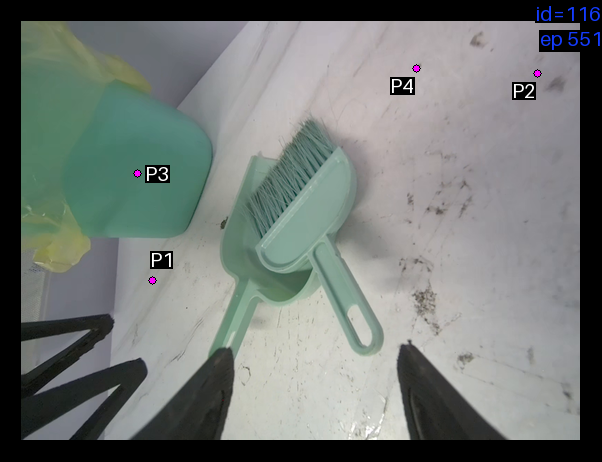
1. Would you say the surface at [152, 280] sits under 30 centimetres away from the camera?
No
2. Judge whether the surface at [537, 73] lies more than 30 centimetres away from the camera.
No
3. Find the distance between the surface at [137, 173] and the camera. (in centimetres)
Around 30.4 centimetres
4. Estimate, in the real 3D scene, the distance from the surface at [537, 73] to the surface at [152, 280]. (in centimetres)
Around 58.1 centimetres
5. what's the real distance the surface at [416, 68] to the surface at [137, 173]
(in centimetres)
Around 32.5 centimetres
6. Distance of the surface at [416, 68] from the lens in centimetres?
Around 17.4 centimetres
